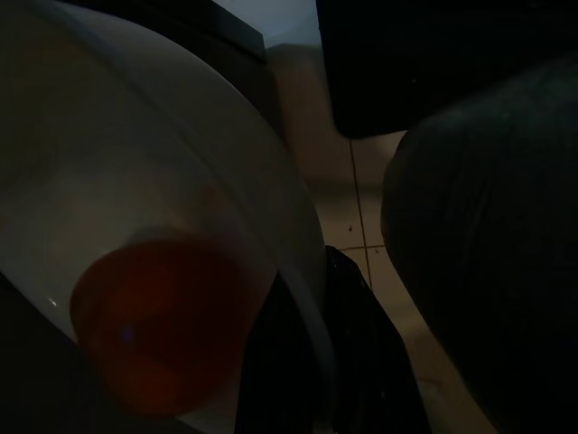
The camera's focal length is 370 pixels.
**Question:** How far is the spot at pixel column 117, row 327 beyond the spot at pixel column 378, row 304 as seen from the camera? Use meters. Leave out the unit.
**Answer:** 0.033

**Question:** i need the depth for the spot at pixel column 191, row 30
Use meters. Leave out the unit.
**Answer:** 0.434

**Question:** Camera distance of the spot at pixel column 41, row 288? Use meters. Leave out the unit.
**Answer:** 0.174

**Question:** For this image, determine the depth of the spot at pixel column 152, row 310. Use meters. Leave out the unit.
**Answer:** 0.109

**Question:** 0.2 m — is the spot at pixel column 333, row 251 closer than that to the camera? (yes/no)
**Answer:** yes

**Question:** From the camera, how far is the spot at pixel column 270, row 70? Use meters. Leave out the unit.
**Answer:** 0.650

